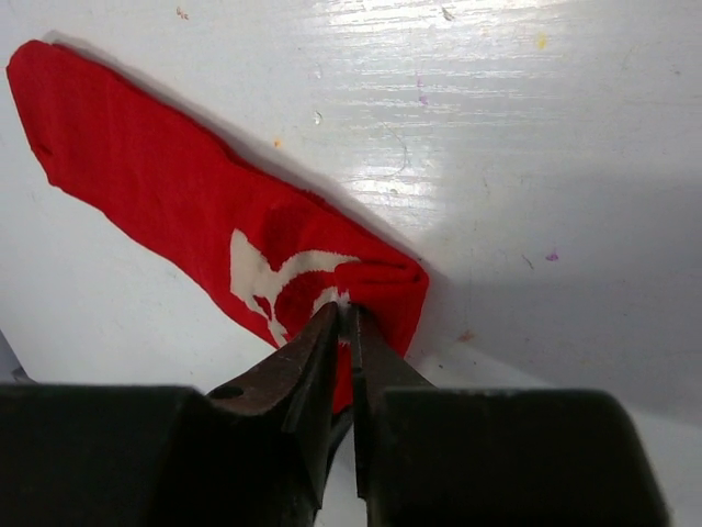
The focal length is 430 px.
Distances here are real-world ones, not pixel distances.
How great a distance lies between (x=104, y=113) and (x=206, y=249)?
0.075m

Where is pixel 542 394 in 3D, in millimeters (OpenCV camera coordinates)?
(14, 11, 34)

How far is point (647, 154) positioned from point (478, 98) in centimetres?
4.1

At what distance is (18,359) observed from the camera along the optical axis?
1.908ft

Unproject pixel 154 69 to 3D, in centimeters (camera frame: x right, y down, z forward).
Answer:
(-8.2, -7.6, 17.0)

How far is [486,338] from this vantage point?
0.140m

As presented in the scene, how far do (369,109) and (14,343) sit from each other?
0.603 metres

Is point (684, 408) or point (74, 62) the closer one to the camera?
point (684, 408)

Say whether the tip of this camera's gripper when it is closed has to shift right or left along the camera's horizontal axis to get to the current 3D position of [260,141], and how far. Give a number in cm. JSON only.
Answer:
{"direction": "left", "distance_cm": 3.1}

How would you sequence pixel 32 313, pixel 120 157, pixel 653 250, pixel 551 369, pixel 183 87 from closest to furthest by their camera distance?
pixel 653 250 → pixel 551 369 → pixel 183 87 → pixel 120 157 → pixel 32 313

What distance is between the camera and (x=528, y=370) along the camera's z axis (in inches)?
5.36

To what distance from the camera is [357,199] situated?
0.144m

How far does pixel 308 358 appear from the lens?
0.095 meters

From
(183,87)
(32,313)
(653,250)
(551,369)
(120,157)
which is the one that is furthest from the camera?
(32,313)

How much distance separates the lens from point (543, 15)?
0.094m

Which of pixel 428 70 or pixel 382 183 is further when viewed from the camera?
pixel 382 183

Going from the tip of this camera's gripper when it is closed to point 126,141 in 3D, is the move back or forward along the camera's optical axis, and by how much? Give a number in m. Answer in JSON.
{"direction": "forward", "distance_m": 0.035}

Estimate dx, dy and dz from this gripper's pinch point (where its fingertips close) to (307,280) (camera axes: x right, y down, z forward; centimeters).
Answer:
(-1.4, -1.2, 0.7)

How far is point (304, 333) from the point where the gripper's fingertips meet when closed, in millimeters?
38

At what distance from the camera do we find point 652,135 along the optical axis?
3.65 inches

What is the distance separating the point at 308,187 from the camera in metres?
0.153

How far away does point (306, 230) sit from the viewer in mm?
150

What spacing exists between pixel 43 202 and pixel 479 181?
0.299 m

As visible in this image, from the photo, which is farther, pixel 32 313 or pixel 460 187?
pixel 32 313

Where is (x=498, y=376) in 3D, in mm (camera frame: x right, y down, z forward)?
(46, 38, 143)

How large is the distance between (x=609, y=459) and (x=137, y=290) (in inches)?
11.13

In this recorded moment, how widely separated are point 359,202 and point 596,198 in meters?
0.070
